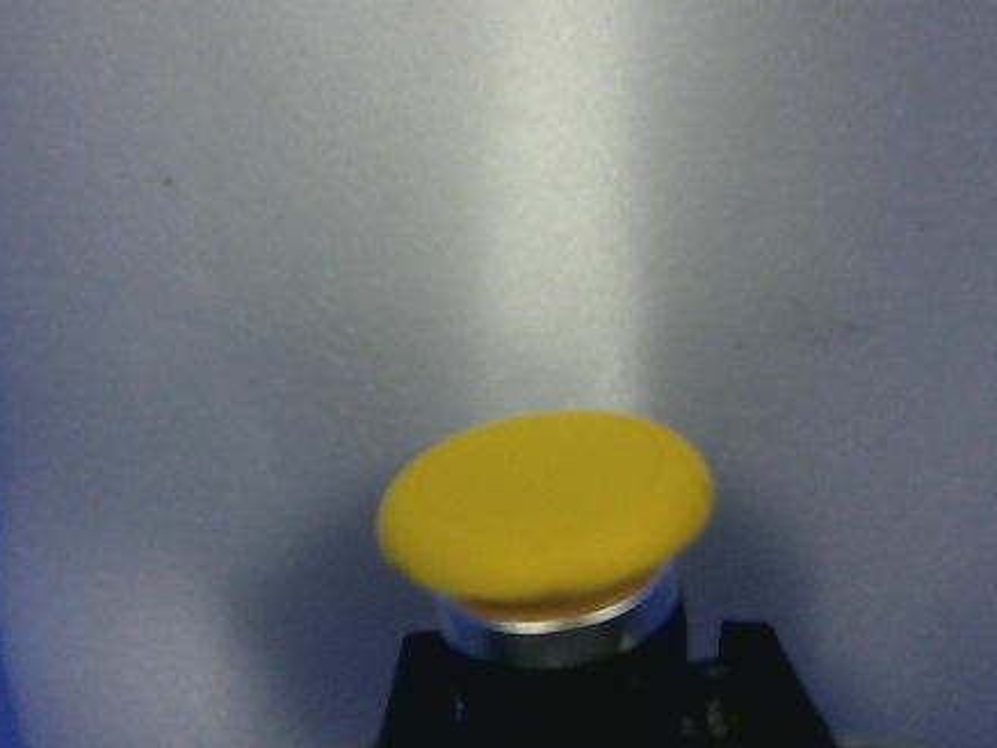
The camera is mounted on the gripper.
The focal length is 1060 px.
how far should the hand go to the side and up or down to be in front of the white foam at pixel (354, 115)
1: 1.3 inches to the left, 3.4 inches down
2: 1.3 inches to the right, 3.4 inches down
3: 1.3 inches to the right, 3.4 inches up
4: 1.3 inches to the left, 3.4 inches up
4: 1.3 inches to the left, 3.4 inches up
What's the distance from my viewpoint to the white foam?
1: 2.9 inches
2: 5.5 inches
2: 5.5 inches
